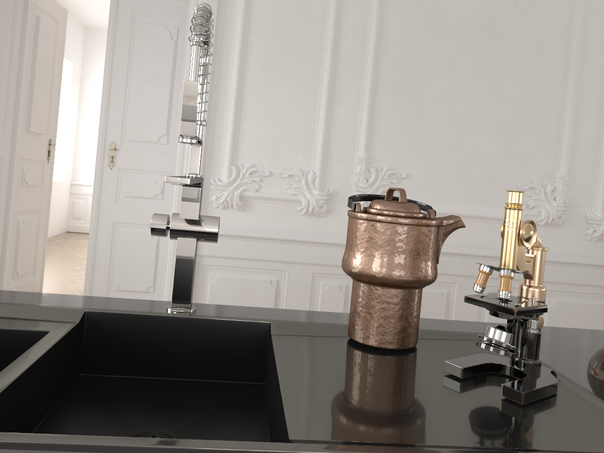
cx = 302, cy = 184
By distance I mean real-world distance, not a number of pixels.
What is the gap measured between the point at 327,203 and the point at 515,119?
1.44 meters

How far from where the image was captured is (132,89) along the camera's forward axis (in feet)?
12.7

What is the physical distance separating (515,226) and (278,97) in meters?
2.75

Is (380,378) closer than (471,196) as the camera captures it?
Yes

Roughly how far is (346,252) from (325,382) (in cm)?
26

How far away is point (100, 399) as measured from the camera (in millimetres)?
866

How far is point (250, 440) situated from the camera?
0.78 metres

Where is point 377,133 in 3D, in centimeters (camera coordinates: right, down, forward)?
(51, -35, 349)

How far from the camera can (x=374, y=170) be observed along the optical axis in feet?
11.3

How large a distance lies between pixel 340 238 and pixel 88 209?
607cm

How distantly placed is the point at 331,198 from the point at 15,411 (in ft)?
9.35

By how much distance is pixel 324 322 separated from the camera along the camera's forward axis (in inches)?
40.1

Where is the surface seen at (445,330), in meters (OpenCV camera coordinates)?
(0.29, 0.30, 1.06)

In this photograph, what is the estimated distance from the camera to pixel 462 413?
677 millimetres

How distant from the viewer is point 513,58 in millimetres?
3583

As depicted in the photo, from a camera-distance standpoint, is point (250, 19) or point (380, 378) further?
point (250, 19)

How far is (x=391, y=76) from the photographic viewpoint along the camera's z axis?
3491 millimetres

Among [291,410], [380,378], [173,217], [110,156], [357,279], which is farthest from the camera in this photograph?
[110,156]

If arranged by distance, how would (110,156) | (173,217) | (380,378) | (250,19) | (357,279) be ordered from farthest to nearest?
(110,156), (250,19), (173,217), (357,279), (380,378)

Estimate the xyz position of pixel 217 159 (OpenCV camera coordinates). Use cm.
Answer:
(-55, -16, 337)

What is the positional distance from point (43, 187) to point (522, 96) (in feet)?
12.3

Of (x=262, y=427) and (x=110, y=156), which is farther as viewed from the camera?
(x=110, y=156)

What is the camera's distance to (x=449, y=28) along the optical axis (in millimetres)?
3528
